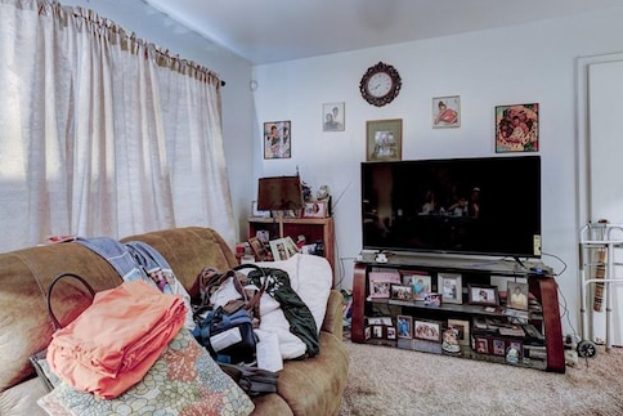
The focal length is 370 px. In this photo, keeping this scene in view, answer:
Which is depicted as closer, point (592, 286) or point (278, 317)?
point (278, 317)

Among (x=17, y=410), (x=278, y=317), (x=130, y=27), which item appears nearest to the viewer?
(x=17, y=410)

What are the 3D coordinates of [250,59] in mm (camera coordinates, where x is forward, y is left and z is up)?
(3437, 599, 1437)

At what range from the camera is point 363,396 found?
211 centimetres

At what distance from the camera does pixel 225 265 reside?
82.0 inches

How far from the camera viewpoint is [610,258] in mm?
2722

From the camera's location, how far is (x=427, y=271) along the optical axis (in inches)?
110

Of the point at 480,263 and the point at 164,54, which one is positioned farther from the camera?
the point at 480,263

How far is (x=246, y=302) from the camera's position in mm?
1598

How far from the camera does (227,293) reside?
1.70 m

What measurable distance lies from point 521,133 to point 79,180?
303 cm

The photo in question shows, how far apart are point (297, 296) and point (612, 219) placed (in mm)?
2432

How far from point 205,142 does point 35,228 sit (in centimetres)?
134

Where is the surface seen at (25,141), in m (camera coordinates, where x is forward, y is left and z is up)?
(1.48, 1.24, 0.29)

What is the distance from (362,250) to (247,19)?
6.78 ft

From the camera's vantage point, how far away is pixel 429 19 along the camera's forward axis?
270 centimetres

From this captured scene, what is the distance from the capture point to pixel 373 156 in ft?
10.7

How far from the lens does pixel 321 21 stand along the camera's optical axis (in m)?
2.63

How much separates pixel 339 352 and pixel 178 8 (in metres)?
2.35

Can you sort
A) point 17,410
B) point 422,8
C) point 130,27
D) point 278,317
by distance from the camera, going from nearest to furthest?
point 17,410, point 278,317, point 130,27, point 422,8

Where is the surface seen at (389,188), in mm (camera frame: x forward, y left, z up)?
(2960, -609, 160)

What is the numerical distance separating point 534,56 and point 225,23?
2.35m
